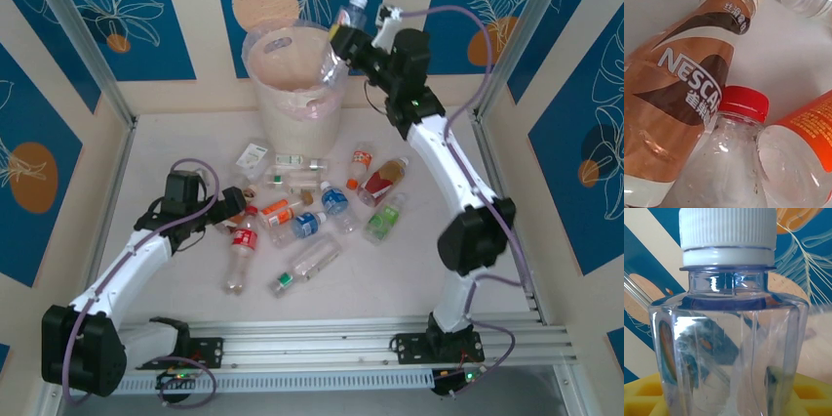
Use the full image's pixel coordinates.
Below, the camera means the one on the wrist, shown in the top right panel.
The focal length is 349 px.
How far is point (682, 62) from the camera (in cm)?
17.0
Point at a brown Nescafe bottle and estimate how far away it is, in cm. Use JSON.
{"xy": [660, 108], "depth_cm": 15.7}
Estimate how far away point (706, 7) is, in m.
0.205
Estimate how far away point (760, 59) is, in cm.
25.6
